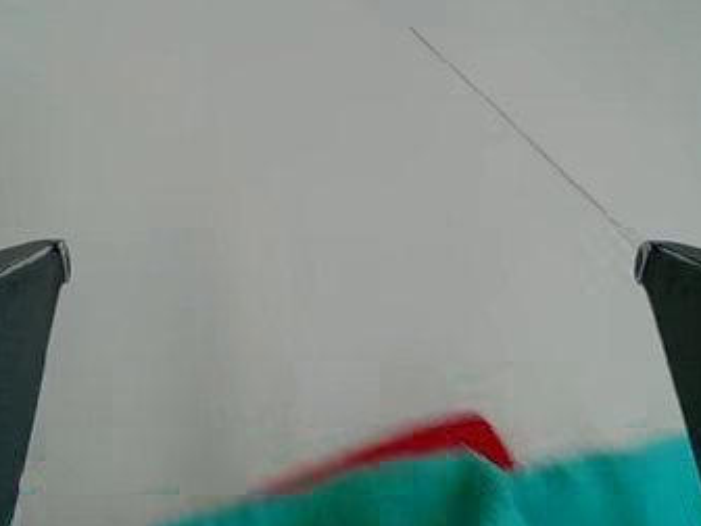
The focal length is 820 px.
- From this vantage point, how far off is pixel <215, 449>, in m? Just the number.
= 0.197
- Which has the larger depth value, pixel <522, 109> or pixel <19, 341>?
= pixel <522, 109>
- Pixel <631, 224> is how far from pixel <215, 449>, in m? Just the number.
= 0.198
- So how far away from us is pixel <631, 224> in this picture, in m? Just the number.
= 0.323
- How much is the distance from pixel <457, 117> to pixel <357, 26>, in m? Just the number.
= 0.067
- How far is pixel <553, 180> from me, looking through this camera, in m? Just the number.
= 0.328
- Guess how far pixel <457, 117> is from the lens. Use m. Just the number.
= 0.338
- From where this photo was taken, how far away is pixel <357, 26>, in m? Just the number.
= 0.364
